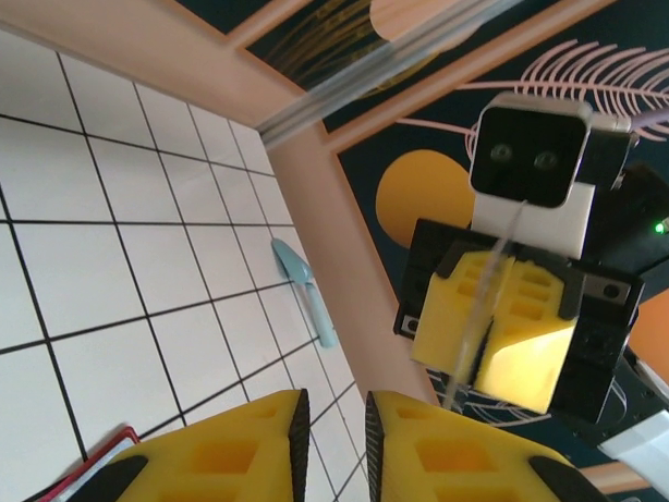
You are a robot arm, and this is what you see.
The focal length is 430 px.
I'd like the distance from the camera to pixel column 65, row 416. roughly 31.7 centimetres
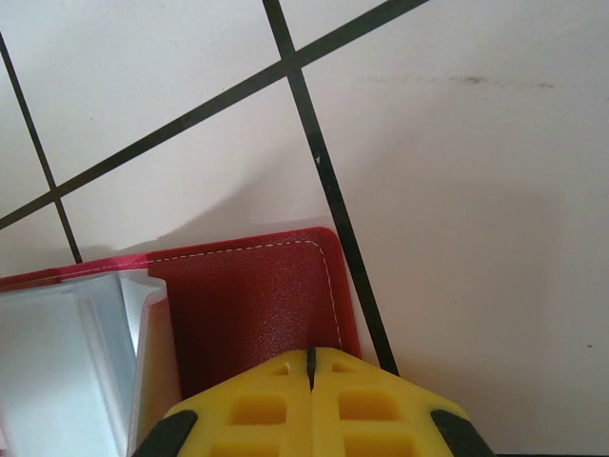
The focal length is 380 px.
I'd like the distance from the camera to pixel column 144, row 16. roughly 10.2 centimetres
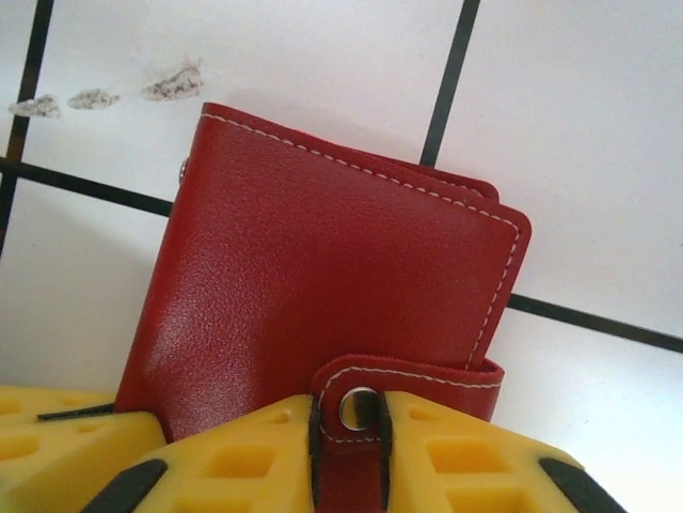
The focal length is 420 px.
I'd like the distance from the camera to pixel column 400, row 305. roughly 9.2 centimetres
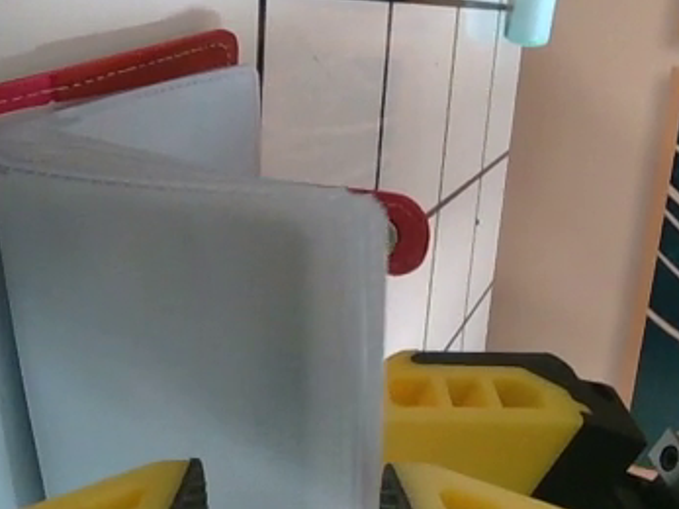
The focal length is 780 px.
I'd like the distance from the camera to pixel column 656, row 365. roughly 63.2 centimetres
